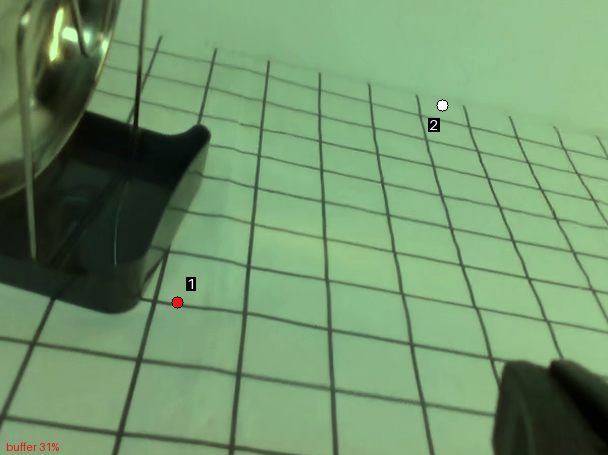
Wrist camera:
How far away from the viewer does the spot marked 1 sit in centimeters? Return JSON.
{"value_cm": 33.0}
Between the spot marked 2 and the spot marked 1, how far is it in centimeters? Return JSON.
{"value_cm": 38.6}
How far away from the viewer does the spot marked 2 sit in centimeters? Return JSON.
{"value_cm": 61.4}
